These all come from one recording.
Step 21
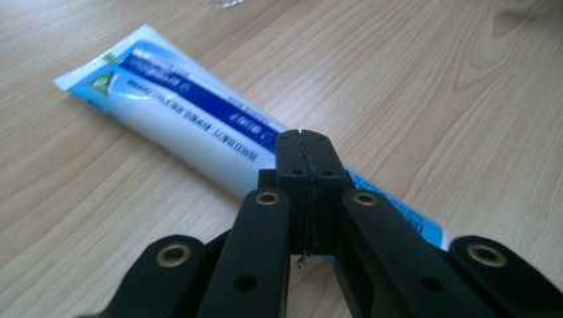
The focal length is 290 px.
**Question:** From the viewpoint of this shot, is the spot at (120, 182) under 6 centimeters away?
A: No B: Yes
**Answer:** A

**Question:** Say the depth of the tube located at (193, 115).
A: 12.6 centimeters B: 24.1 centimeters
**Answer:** A

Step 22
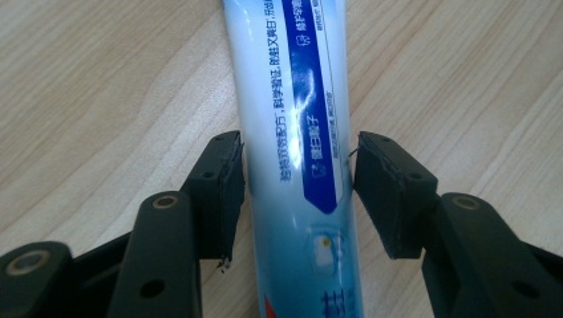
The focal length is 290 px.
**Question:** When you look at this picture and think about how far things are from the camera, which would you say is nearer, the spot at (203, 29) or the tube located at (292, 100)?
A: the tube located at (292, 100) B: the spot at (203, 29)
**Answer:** A

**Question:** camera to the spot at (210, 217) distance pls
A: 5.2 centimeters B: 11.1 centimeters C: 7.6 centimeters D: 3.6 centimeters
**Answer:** C

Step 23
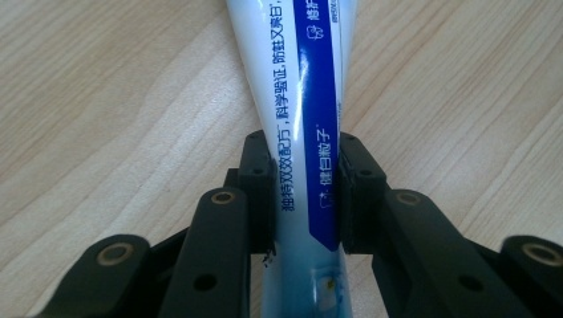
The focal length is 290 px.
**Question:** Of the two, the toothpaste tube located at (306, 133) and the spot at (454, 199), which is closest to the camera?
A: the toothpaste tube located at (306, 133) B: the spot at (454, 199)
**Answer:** A

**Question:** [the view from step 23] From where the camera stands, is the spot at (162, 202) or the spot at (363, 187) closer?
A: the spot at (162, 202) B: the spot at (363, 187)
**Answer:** B

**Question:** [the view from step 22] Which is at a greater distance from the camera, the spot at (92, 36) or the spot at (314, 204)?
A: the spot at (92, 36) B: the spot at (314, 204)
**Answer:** A

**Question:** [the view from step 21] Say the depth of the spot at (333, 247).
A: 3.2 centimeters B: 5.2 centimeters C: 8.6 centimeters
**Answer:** C

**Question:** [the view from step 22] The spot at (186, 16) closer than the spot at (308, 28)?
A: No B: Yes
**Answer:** A

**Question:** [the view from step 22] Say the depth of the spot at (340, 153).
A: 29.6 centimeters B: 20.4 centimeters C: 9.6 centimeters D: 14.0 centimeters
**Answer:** C

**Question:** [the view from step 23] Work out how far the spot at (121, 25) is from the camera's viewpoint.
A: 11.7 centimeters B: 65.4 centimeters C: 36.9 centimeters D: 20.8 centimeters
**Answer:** A

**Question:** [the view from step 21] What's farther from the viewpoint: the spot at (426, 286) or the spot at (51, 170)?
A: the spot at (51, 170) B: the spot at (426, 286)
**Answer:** A

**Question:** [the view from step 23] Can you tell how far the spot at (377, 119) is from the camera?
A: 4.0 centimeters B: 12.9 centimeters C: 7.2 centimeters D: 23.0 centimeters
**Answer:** B

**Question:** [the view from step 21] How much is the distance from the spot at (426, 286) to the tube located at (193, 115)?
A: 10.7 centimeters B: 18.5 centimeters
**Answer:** A

